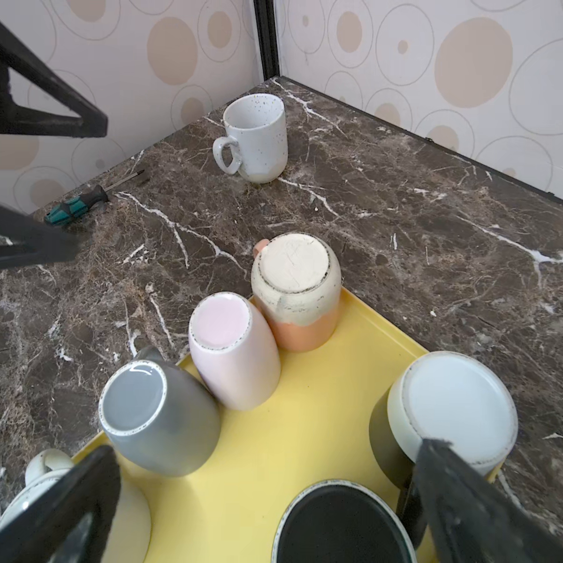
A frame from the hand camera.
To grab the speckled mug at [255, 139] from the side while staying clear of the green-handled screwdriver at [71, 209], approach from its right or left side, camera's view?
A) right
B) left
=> A)
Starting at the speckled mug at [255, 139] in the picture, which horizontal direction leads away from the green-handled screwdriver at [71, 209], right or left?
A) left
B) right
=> B)
